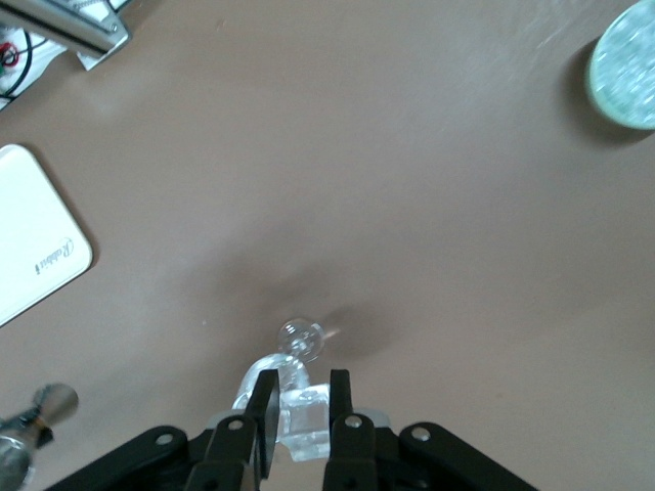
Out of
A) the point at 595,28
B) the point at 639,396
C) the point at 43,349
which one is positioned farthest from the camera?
the point at 43,349

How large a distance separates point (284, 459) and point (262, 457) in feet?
1.916

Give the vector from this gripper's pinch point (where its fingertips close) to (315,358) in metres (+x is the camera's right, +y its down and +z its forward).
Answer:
(-0.010, 0.108, 0.432)

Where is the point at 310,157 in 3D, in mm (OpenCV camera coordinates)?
(-27, -124, 546)

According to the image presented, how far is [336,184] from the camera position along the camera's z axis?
548mm

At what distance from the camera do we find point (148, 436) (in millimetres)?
109

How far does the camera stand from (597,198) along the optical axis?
503 mm

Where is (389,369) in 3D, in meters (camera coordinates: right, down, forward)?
(0.088, 0.181, 0.583)

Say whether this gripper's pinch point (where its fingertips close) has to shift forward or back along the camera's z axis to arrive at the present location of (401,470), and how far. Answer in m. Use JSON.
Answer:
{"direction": "back", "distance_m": 0.059}

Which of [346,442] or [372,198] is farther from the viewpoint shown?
[372,198]

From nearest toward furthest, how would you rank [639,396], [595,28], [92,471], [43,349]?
[92,471] < [595,28] < [639,396] < [43,349]

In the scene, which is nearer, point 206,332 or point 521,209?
point 521,209

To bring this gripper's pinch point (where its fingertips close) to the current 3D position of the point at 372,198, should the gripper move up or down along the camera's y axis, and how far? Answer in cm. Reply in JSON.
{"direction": "up", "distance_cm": 12.6}

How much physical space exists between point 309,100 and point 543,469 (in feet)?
2.060

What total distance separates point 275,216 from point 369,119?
186mm

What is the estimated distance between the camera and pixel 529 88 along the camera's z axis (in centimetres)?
49.2

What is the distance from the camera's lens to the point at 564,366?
54.5cm

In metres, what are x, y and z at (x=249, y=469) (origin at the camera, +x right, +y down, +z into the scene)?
(-0.020, 0.055, 0.097)

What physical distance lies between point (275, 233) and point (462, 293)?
27.5 cm

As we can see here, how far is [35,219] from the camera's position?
0.618 metres

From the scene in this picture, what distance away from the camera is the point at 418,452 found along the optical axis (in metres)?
0.102

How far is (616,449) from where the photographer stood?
55.6 centimetres

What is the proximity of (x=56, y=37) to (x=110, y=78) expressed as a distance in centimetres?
8.4

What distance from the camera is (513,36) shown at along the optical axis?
485mm

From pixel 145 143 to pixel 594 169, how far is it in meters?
0.612

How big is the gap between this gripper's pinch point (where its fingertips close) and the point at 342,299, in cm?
41.2

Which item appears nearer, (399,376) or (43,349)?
(399,376)
